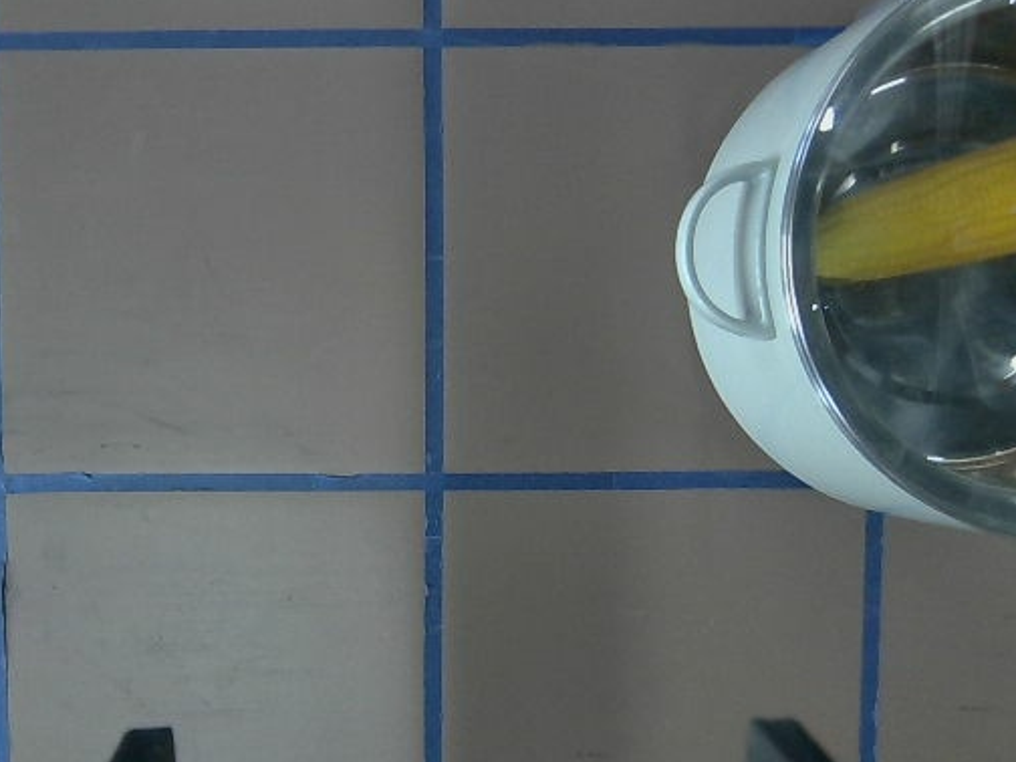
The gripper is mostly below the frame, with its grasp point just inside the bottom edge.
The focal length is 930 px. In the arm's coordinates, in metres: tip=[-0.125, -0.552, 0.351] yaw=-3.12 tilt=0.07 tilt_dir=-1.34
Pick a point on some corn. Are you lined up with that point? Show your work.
Corn: pixel (942, 216)
Spot straight below the gripper: (413, 494)
Error right in the picture ≈ 0.236 m
Error up in the picture ≈ 0.132 m
Picture right, in the arm's axes = (cos(yaw), sin(yaw)) = (cos(-3.12), sin(-3.12)) = (-1.000, -0.022)
Picture up, in the arm's axes = (-sin(yaw), cos(yaw)) = (0.022, -1.000)
Move = error right * picture right + error up * picture up = 0.236 * (-1.000, -0.022) + 0.132 * (0.022, -1.000) = (-0.233, -0.137) m
Target = tip + move = (-0.125, -0.552) + (-0.233, -0.137) = (-0.358, -0.689) m
Distance to move = sqrt((-0.233)^2 + (-0.137)^2) = 0.270 m
Lined up (within 0.02 m)? 0.270 >= 0.02, so no
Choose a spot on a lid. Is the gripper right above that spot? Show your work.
Lid: pixel (906, 194)
Spot straight below the gripper: (413, 494)
Error right in the picture ≈ 0.223 m
Error up in the picture ≈ 0.143 m
Picture right, in the arm's axes = (cos(yaw), sin(yaw)) = (cos(-3.12), sin(-3.12)) = (-1.000, -0.022)
Picture up, in the arm's axes = (-sin(yaw), cos(yaw)) = (0.022, -1.000)
Move = error right * picture right + error up * picture up = 0.223 * (-1.000, -0.022) + 0.143 * (0.022, -1.000) = (-0.220, -0.148) m
Target = tip + move = (-0.125, -0.552) + (-0.220, -0.148) = (-0.345, -0.700) m
Distance to move = sqrt((-0.220)^2 + (-0.148)^2) = 0.265 m
Lined up (within 0.02 m)? 0.265 >= 0.02, so no
